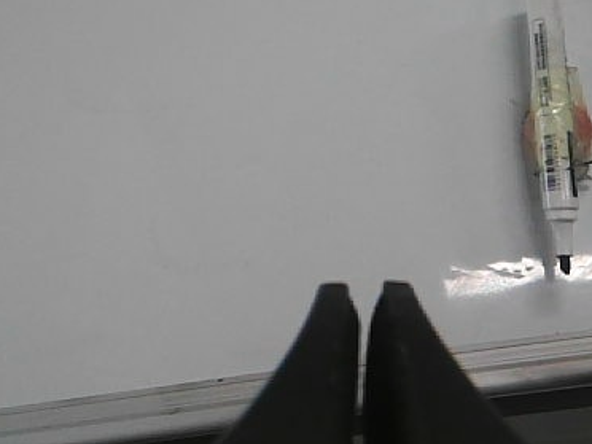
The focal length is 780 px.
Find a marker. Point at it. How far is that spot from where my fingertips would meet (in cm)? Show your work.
Where the fingertips would meet: at (361, 339), depth ≈ 11.6 cm
Marker: at (551, 109), depth ≈ 33.1 cm
Ahead = object depth − fingertip depth = 33.1 − 11.6 = 21.5 cm
Right of the fingertips ≈ 7.9 cm
Down from the fingertips ≈ -3.6 cm
Total distance = √(ahead² + right² + down²) = √(21.5² + 7.9² + (-3.6)²) = 23.2 cm
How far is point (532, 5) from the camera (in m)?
0.346
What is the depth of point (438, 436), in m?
0.075
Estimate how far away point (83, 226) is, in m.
0.350
